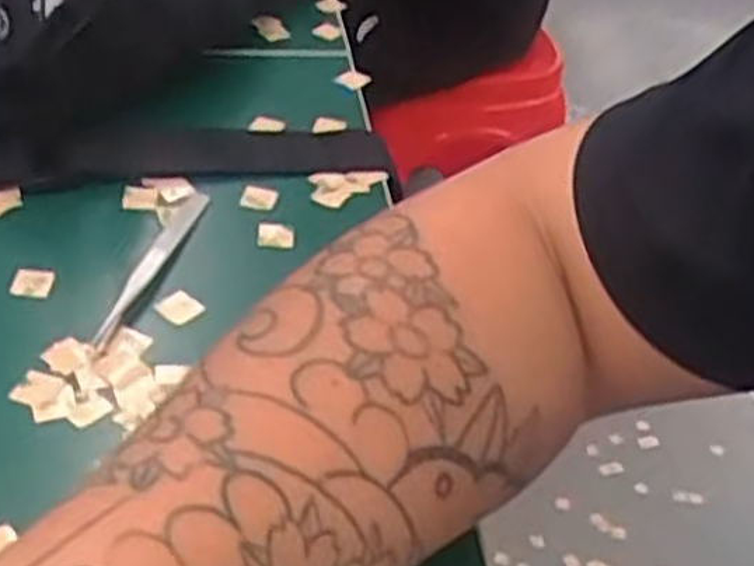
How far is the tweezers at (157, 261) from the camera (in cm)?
42.7
